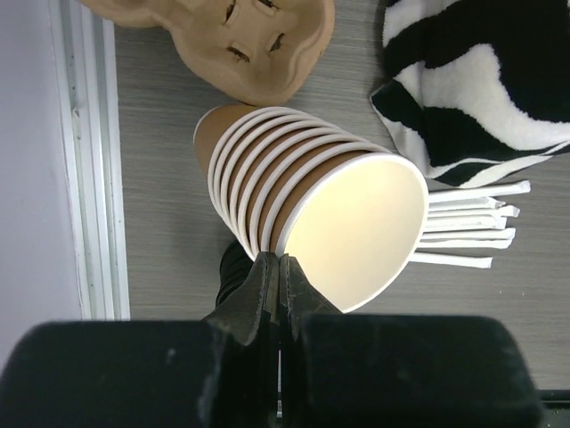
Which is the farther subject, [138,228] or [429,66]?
[138,228]

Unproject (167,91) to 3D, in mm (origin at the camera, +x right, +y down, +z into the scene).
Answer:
(-111, -117, 328)

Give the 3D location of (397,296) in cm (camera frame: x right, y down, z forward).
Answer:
(14.3, 10.3, 44.5)

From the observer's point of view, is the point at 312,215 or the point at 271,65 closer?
the point at 312,215

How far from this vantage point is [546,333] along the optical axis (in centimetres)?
49.8

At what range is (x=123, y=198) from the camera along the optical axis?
36.4 centimetres

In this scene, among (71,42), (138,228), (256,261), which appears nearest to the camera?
(256,261)

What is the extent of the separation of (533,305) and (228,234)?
42.6cm

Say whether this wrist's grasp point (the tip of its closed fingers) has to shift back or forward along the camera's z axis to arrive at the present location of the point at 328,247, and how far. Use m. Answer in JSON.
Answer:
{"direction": "forward", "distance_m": 0.049}

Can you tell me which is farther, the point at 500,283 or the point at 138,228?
the point at 500,283

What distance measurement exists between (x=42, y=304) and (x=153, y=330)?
1.501 ft

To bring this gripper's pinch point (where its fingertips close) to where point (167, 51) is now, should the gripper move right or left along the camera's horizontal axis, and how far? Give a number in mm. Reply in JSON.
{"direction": "left", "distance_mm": 104}

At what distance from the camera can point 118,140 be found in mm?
341

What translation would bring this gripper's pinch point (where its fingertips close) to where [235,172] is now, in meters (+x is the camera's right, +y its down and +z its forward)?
(-0.023, -0.041, 0.033)

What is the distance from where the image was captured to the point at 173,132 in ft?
1.123

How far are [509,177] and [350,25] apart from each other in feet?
0.821

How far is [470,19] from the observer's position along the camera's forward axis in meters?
0.248

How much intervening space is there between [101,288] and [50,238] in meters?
0.085

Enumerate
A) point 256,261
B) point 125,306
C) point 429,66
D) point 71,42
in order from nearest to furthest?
1. point 256,261
2. point 429,66
3. point 71,42
4. point 125,306

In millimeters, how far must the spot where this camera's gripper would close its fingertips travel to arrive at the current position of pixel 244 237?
29

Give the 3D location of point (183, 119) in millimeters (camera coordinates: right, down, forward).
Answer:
(-100, -93, 339)

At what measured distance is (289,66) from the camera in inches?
10.46

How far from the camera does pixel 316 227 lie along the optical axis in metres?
0.194

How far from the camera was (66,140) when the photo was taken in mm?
346

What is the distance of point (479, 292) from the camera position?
17.98 inches

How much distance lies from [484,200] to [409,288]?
13.8 centimetres

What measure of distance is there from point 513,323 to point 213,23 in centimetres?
52.6
